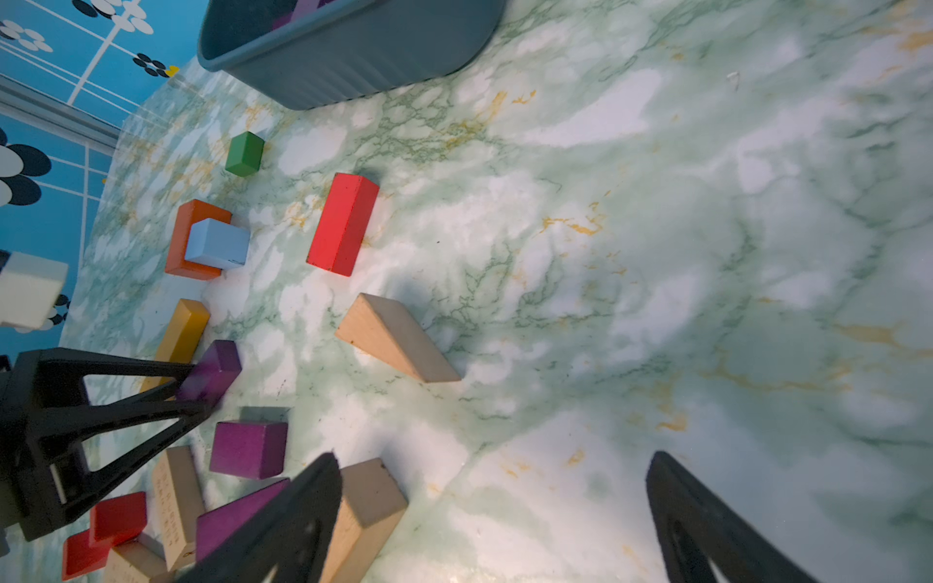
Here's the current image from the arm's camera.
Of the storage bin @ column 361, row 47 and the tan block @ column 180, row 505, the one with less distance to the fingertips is the storage bin.
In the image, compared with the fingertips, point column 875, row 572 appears lower.
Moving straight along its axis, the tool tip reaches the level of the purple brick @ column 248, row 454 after 7 centimetres.
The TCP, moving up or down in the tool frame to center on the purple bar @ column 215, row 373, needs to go 7 centimetres down.
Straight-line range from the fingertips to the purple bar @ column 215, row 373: 24 centimetres.
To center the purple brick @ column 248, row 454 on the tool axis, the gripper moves 14 centimetres left and 9 centimetres down.
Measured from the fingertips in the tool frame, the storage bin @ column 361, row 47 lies 7 centimetres left, 12 centimetres up and 16 centimetres forward.
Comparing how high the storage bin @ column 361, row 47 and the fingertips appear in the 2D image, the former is higher.
